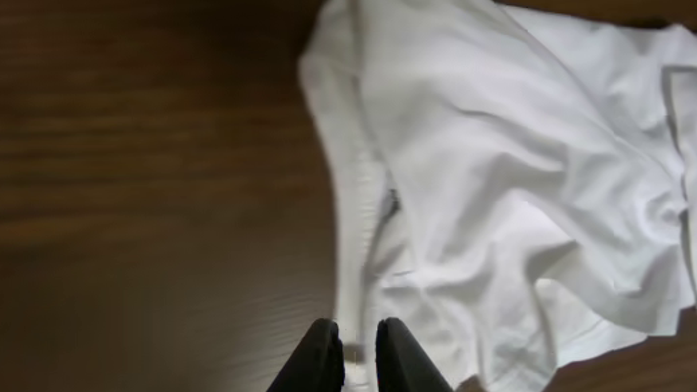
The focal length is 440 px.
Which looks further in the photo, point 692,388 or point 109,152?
point 692,388

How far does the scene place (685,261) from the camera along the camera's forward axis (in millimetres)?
279

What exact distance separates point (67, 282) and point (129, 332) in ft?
0.127

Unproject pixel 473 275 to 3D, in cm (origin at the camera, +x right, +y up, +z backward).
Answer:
(7.0, -4.5, -24.5)

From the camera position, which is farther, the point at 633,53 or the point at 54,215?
the point at 633,53

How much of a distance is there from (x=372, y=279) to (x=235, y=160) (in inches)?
3.78

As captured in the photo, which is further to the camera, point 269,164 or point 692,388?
point 692,388

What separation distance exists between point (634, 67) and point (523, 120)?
0.300 feet

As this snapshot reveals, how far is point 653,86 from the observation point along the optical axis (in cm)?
27.4

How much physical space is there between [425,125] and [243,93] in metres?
0.098

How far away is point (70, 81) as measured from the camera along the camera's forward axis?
0.213 m

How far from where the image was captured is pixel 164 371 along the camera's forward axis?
22.8 cm

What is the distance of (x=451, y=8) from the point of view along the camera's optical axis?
0.224 meters

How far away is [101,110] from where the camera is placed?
8.52 inches

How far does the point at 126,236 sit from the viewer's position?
22.1 cm

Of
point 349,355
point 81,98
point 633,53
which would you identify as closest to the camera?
point 81,98

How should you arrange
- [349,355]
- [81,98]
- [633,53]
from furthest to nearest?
[633,53] → [349,355] → [81,98]

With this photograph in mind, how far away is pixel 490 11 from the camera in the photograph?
0.236m

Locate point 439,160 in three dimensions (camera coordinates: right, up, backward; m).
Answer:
(0.050, 0.020, -0.238)

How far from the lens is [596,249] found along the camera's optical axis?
251 millimetres

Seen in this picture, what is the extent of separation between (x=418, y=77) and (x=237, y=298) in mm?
151

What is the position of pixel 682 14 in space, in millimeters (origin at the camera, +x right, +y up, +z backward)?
(221, 120, -277)
